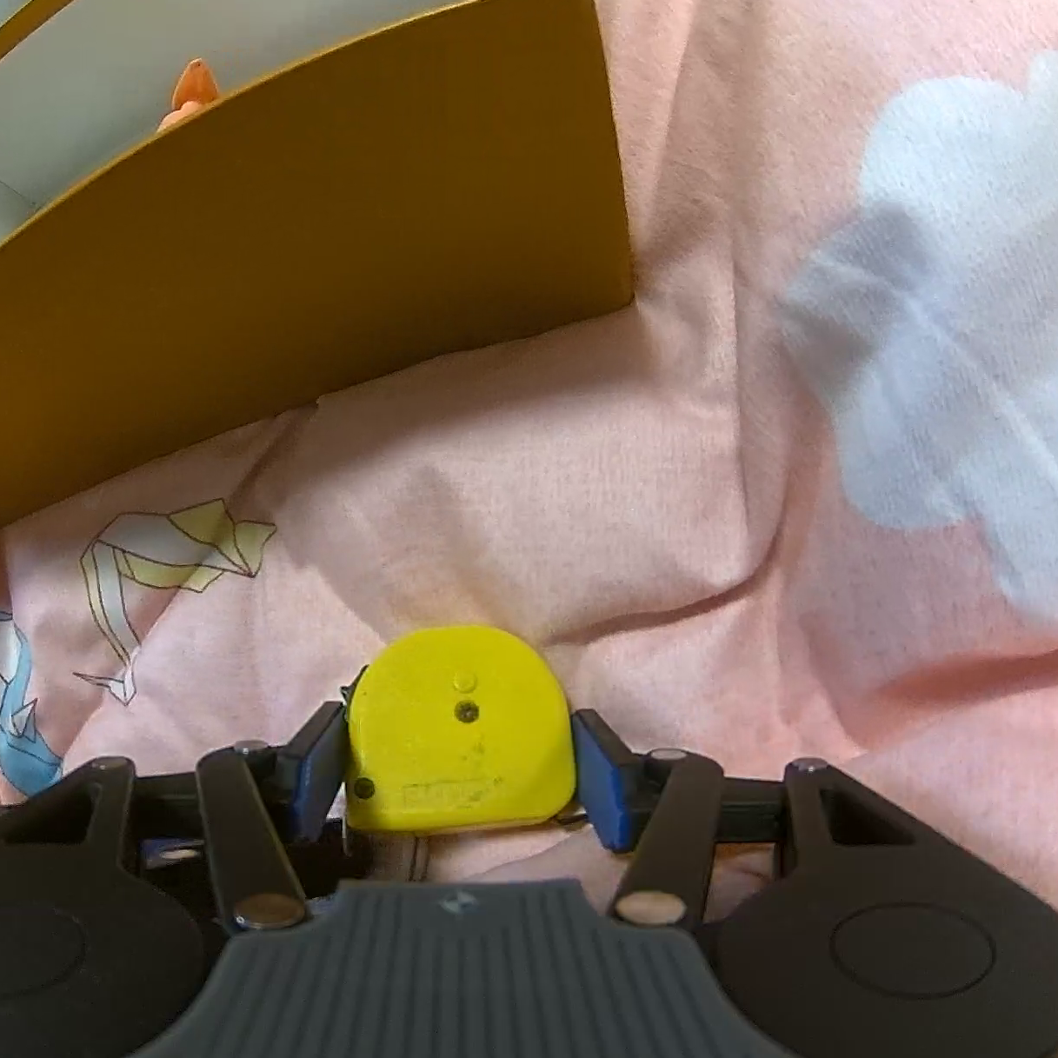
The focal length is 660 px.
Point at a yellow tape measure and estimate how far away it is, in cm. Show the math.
Pixel: (463, 739)
Edge pixels: (455, 625), (462, 831)
Size in the image = √((462 - 455)² + (831 - 625)²) = 206 px
Actual size ≈ 4.4 cm
Depth = focal length × actual size / size in the image = 660 × 4.4 / 206 = 14.1 cm
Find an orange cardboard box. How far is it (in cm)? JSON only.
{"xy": [262, 313], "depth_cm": 16.0}
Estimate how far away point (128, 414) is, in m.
0.191
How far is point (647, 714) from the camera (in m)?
0.153
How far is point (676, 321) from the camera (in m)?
0.165
